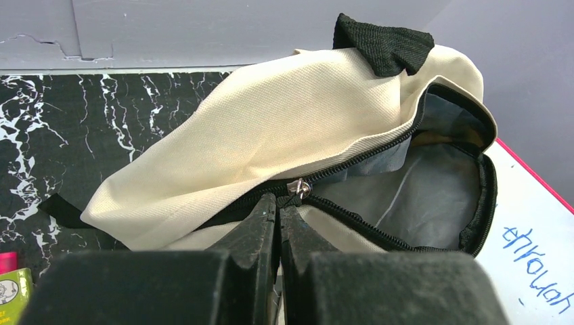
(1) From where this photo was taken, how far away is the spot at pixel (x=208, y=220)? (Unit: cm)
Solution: 15.3
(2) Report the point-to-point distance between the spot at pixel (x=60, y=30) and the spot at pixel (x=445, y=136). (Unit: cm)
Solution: 51.0
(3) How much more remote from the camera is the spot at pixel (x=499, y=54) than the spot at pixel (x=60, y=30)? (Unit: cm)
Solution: 24.6
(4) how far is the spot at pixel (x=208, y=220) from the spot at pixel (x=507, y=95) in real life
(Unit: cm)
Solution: 77.2
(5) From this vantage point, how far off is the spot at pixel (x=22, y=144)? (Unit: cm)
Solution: 38.5
